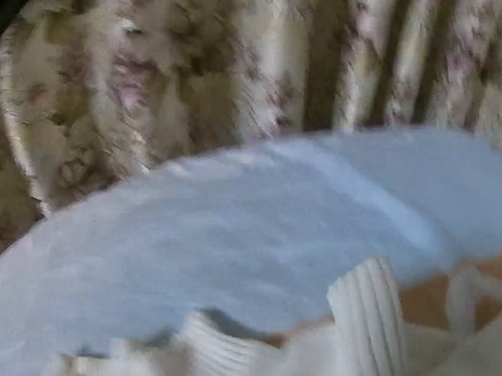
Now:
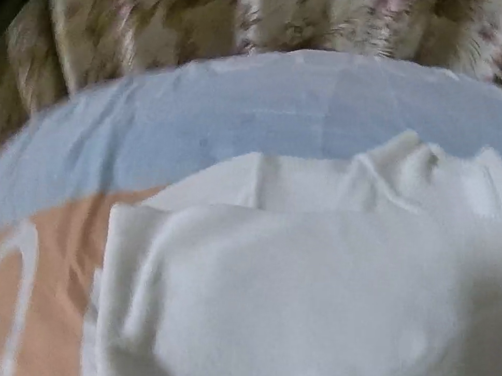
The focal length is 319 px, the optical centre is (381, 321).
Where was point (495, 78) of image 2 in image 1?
[278, 122]
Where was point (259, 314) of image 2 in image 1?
out of view
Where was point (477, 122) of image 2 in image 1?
[167, 250]
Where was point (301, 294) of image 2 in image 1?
out of view
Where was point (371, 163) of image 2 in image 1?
out of view
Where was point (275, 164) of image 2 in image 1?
out of view
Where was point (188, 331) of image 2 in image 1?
out of view
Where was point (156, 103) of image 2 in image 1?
out of view
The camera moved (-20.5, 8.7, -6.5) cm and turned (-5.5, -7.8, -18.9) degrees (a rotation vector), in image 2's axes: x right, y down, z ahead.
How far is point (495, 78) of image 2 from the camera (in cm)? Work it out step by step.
In image 1: (278, 122)
Lens distortion: too large to triangulate
Estimated depth ≈ 44.2 cm
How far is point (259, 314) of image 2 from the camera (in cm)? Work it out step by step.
In image 1: out of view, so can't triangulate
Estimated depth ≈ 14.0 cm
